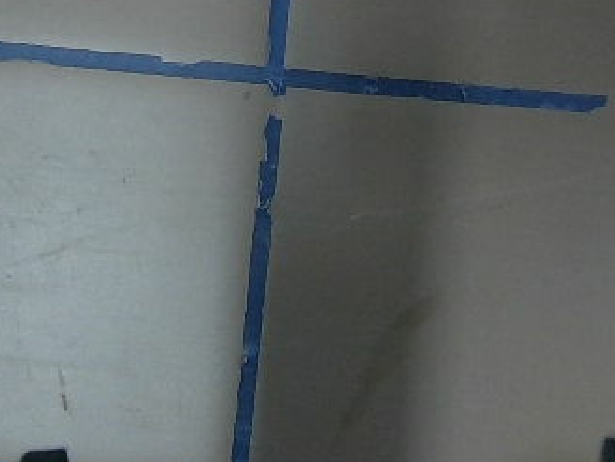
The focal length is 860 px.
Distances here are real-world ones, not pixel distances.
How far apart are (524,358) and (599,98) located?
0.154 metres

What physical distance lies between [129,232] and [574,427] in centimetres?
28.3

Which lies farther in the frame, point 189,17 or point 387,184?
point 387,184

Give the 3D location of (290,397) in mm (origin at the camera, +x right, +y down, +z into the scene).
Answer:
(-10, 95, 509)

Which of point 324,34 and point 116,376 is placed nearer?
point 324,34

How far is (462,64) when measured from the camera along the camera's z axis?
47.4cm

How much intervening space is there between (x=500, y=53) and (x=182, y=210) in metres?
0.196

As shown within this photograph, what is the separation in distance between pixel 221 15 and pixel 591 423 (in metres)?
0.319

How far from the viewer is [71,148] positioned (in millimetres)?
466

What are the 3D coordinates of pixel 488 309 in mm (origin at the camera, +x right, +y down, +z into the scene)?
(103, 44, 507)

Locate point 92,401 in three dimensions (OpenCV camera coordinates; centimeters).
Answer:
(-12.3, 9.7, 49.9)

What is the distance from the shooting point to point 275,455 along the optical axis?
516mm

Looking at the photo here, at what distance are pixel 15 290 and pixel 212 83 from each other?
16.0cm

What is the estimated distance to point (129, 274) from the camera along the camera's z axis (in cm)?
48.4

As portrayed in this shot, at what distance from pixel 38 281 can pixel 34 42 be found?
133 mm

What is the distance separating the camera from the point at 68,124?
1.518 ft

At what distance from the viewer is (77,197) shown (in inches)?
18.59

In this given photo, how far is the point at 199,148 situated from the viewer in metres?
0.472

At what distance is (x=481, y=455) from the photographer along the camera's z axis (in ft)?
1.727

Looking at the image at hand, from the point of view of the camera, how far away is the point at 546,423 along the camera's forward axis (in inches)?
20.69
